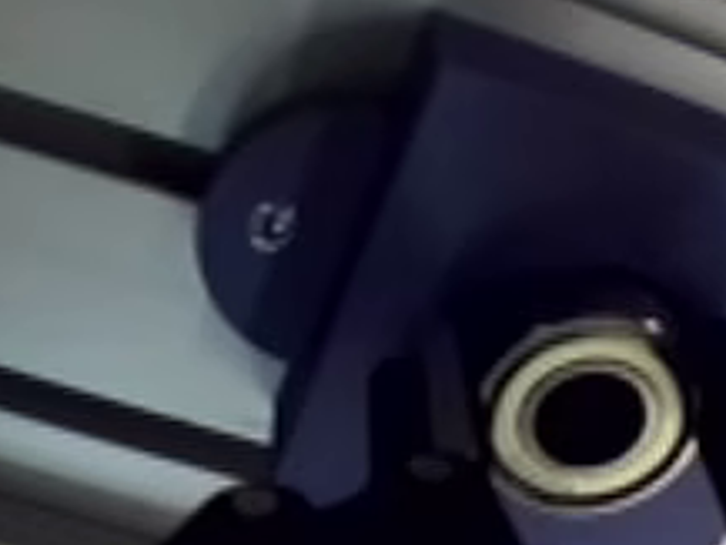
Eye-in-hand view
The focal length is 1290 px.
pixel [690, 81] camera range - 19.3 cm
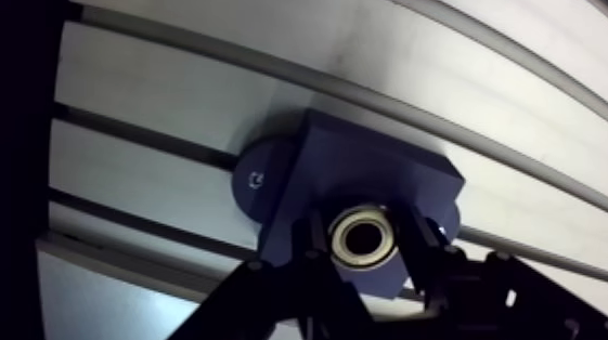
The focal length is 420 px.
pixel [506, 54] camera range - 18.3 cm
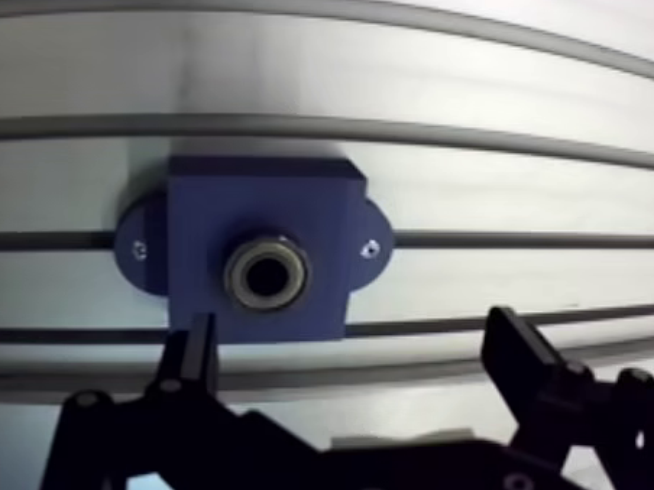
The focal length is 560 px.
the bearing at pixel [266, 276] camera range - 21.5 cm
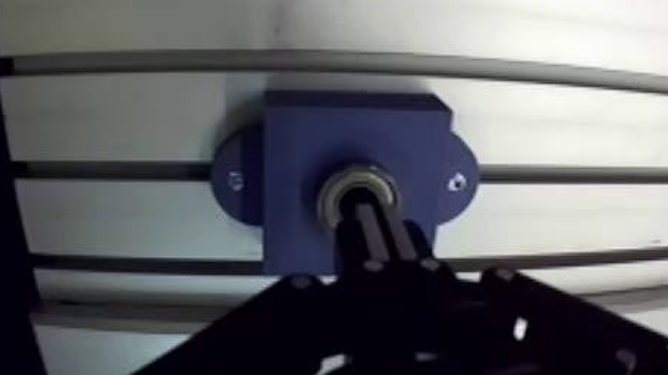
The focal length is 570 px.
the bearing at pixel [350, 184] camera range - 21.9 cm
